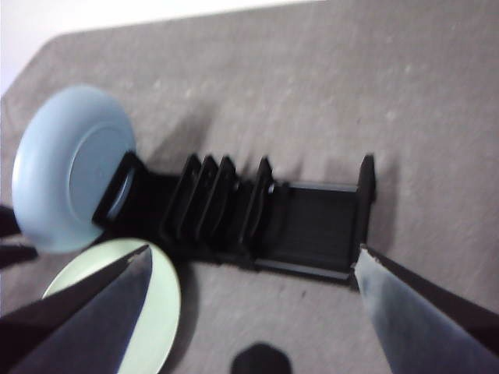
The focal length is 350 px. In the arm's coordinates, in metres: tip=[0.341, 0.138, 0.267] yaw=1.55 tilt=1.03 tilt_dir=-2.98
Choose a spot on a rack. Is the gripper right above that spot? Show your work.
Rack: pixel (258, 226)
Where the gripper would land: (328, 370)
Gap right in the image: about -0.059 m
Gap up in the image: about 0.143 m
Image right, in the arm's axes = (cos(yaw), sin(yaw)) = (cos(1.55), sin(1.55)) = (0.021, 1.000)
Image up, in the arm's axes = (-sin(yaw), cos(yaw)) = (-1.000, 0.021)
Move = gap right * image right + gap up * image up = -0.059 * (0.021, 1.000) + 0.143 * (-1.000, 0.021) = (-0.144, -0.056) m
Target = tip + move = (0.341, 0.138) + (-0.144, -0.056) = (0.197, 0.082) m
Distance to move = sqrt((-0.144)^2 + (-0.056)^2) = 0.155 m
Lined up (within 0.02 m)? 0.155 >= 0.02, so no
